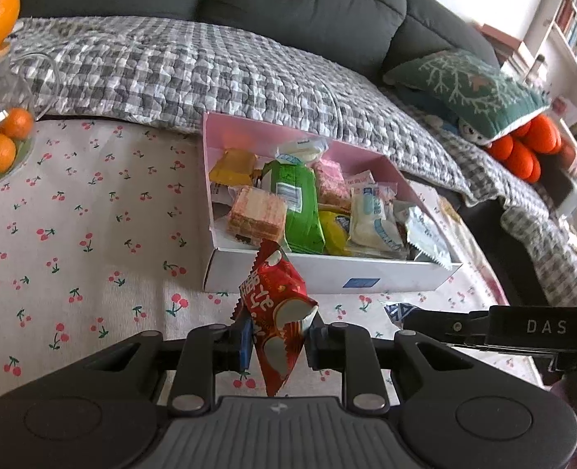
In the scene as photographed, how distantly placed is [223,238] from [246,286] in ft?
0.171

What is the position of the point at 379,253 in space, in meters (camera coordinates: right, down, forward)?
(0.074, 0.015, 0.243)

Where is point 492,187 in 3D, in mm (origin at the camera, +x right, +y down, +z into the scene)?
(426, -99, 533)

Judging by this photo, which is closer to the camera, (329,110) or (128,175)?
(128,175)

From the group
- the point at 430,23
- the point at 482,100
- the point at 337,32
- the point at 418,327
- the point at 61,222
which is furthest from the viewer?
the point at 430,23

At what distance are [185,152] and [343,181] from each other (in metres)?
0.175

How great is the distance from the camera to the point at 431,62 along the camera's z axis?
0.703 meters

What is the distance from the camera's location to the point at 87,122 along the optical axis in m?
0.276

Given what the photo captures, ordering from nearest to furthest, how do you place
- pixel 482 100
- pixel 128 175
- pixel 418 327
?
pixel 418 327 < pixel 128 175 < pixel 482 100

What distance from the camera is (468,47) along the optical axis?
83.9 centimetres

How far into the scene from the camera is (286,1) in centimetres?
62.7

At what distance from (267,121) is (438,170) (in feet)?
1.043

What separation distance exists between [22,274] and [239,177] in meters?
0.197

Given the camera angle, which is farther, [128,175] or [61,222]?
[128,175]

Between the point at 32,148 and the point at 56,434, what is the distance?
0.328 metres

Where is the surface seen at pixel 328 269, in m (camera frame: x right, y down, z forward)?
(0.029, 0.025, 0.216)

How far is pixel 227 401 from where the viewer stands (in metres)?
0.060

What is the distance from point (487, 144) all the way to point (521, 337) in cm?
81.3

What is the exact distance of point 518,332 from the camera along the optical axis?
10.0cm

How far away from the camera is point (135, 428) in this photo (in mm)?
47

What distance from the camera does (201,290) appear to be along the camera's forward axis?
20.5cm

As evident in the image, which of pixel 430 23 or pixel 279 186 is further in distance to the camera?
pixel 430 23

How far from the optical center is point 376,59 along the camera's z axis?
2.603 ft
